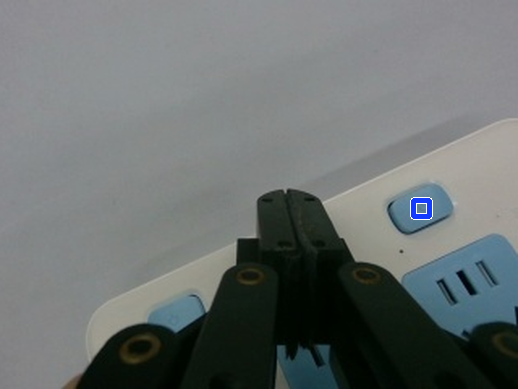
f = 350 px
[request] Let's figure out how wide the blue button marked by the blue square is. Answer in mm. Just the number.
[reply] 12
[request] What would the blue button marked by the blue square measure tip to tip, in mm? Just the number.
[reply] 19
